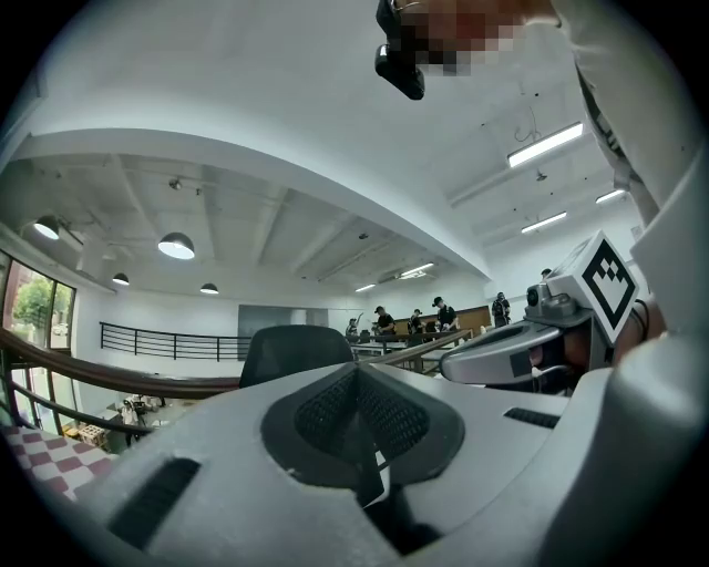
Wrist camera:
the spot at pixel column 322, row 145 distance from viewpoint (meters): 1.12
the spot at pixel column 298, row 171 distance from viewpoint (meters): 0.94
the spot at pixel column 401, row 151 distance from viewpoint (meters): 2.11
